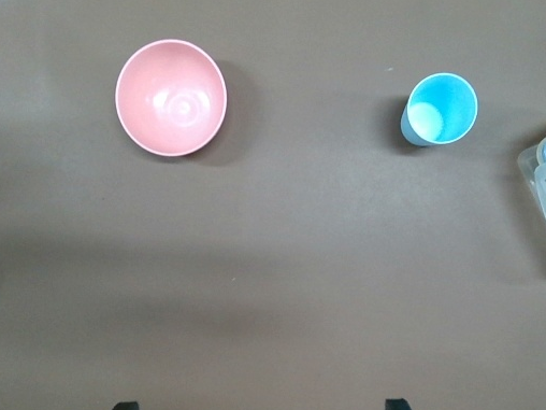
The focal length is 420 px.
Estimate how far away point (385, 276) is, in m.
0.56
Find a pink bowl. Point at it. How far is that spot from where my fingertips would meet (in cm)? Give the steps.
Where the fingertips would meet: pixel (264, 405), depth ≈ 16.4 cm
Pink bowl: pixel (171, 93), depth ≈ 53.1 cm
Forward = object depth - fingertip depth = 53.1 - 16.4 = 36.7 cm
Right of the fingertips ≈ -14.4 cm
Down from the fingertips ≈ -26.5 cm
Total distance = sqrt(forward^2 + right^2 + down^2) = sqrt(36.7^2 + (-14.4)^2 + (-26.5)^2) = 47.5 cm
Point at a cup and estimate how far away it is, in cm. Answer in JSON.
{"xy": [441, 112], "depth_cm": 53.2}
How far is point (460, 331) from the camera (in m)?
0.57
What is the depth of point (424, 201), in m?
0.55
